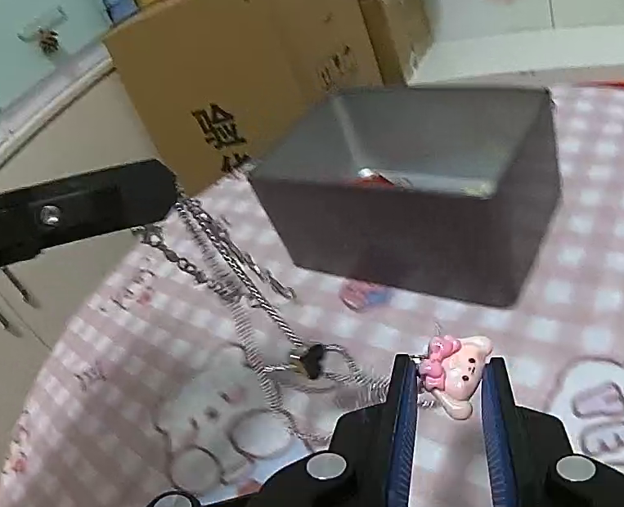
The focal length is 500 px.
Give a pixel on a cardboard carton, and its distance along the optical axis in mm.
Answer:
[252,74], 867 mm

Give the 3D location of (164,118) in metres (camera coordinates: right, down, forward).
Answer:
(-0.329, -0.282, 1.037)

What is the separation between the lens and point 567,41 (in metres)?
1.102

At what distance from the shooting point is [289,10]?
0.806 metres

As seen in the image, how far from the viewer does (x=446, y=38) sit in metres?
1.361

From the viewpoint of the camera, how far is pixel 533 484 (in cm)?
7.1

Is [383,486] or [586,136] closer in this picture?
[383,486]

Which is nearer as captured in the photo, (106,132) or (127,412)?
(127,412)

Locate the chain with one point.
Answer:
[238,270]

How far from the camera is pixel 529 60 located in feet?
3.569

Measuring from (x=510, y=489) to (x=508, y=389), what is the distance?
3.0 cm

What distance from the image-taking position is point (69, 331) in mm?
356

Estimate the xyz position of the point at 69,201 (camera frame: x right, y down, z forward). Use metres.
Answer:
(-0.068, -0.013, 0.127)

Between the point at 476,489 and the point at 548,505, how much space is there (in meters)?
0.110

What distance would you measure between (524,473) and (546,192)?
0.190m

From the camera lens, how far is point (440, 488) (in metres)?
0.171

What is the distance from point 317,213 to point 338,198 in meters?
0.021

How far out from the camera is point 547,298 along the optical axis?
0.698 feet

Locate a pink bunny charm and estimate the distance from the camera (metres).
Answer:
(460, 365), 0.123 metres

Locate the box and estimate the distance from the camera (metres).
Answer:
(414, 204), 0.204 metres
